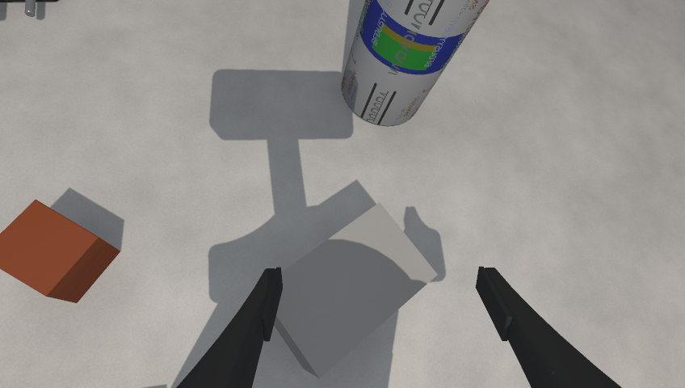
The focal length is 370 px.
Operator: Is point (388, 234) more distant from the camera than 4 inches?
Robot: yes
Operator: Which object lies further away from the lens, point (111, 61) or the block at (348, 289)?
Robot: point (111, 61)
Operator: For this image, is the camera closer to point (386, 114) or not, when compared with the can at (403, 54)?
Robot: no
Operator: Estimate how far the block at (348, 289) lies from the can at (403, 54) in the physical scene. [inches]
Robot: 4.4 inches
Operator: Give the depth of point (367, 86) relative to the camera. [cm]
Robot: 20.6 centimetres
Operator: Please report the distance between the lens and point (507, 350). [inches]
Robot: 7.8 inches
